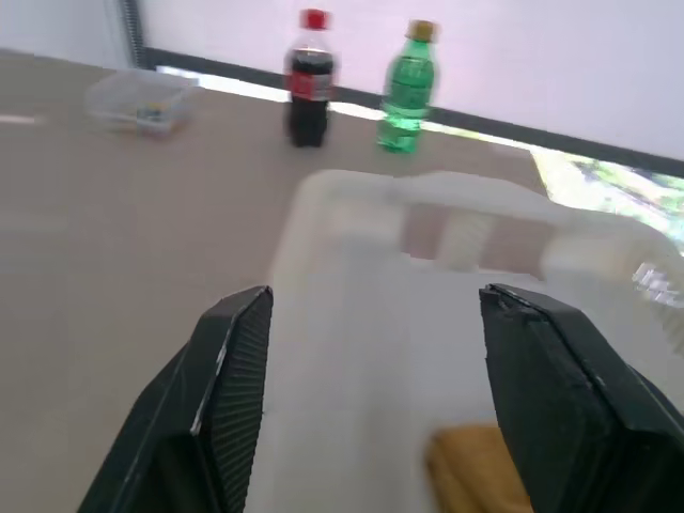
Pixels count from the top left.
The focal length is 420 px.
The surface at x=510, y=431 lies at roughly 8.2 cm from the camera.
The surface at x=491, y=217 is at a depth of 32.7 cm.
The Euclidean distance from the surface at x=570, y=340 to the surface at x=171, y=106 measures 60.3 cm.
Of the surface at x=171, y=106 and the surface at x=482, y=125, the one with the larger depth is the surface at x=482, y=125.
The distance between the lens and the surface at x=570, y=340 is 6.9 cm.
